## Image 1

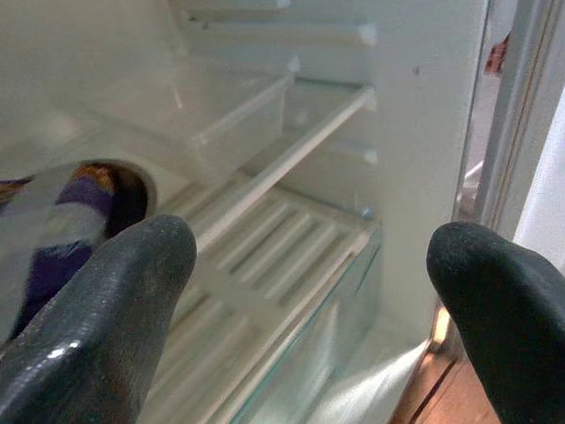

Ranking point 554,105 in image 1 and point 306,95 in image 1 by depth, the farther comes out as point 306,95 in image 1.
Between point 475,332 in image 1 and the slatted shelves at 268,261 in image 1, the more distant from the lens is the slatted shelves at 268,261 in image 1.
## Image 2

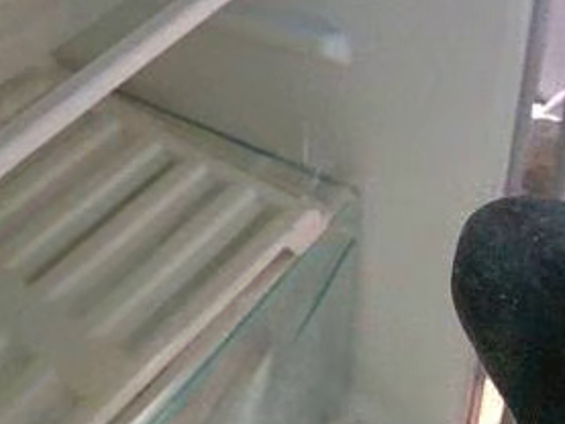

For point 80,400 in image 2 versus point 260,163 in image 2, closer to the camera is point 80,400 in image 2.
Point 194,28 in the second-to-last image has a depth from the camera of 44.5 cm.
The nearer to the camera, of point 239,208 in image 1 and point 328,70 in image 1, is point 239,208 in image 1.
